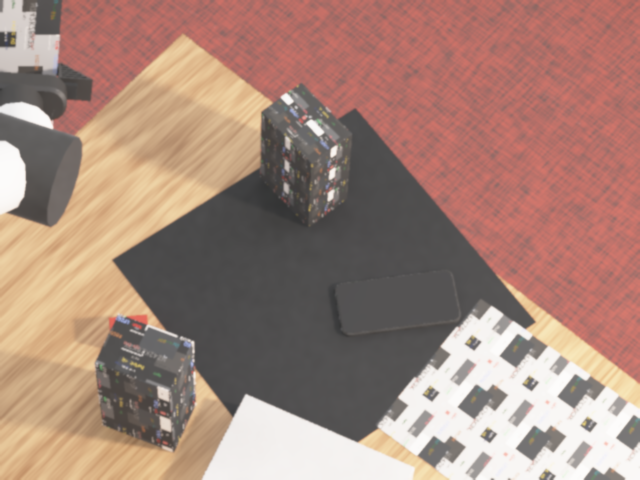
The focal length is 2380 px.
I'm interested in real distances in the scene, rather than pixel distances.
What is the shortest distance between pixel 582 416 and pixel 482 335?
0.154 metres

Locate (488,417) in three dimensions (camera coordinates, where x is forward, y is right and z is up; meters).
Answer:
(2.791, 0.198, -0.208)

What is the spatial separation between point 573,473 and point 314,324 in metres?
0.355

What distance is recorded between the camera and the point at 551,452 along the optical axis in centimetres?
277.3

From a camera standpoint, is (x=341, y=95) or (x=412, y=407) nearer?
(x=412, y=407)

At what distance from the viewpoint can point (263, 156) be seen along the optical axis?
9.422 feet

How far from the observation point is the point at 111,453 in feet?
9.050

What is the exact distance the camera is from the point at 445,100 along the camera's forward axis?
4.009 metres

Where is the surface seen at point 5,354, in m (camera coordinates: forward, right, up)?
(2.812, -0.372, -0.135)

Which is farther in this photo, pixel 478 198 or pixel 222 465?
pixel 478 198

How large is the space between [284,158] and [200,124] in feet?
0.611

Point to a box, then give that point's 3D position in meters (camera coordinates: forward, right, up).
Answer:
[146, 382], at (2.606, -0.190, -0.156)

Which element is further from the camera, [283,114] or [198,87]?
[198,87]

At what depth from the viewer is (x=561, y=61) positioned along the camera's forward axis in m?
4.051

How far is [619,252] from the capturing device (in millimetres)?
3887

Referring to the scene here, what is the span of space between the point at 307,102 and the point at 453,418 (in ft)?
1.340

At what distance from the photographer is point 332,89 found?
13.166 ft

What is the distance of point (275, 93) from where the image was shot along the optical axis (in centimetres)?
400.6
